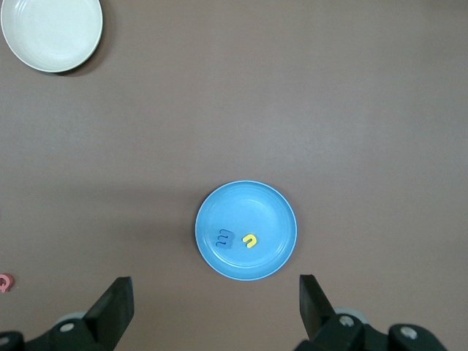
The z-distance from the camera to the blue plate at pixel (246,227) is 564 mm.
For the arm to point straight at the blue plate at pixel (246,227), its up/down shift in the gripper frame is 86 mm down.
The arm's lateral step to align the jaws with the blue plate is 35 mm to the right.
